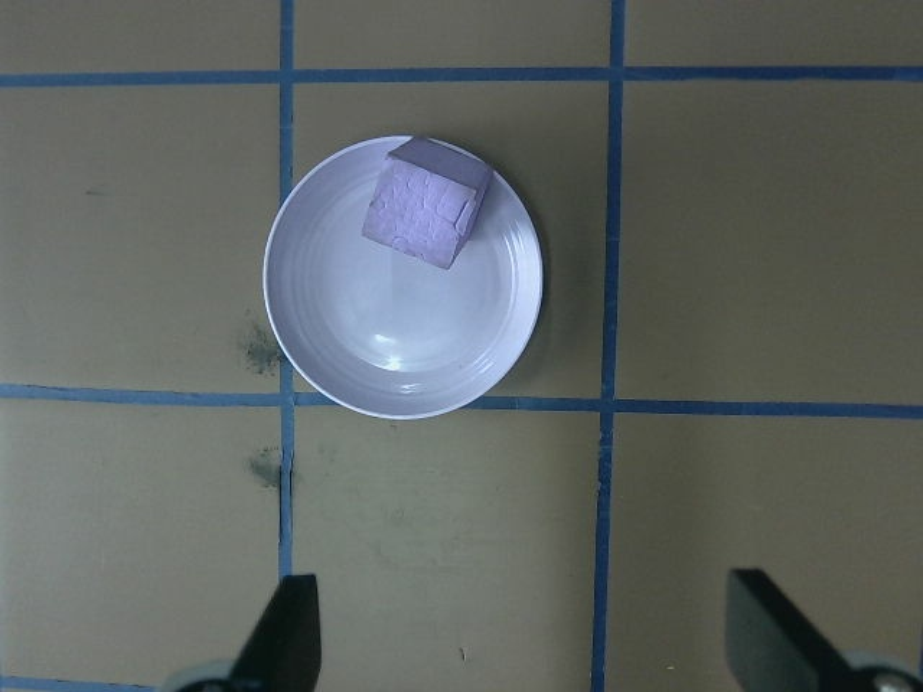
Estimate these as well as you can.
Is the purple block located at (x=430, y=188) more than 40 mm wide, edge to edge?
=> yep
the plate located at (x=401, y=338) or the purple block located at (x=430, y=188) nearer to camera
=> the purple block
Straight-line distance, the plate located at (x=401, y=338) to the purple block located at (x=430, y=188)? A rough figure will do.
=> 119 mm
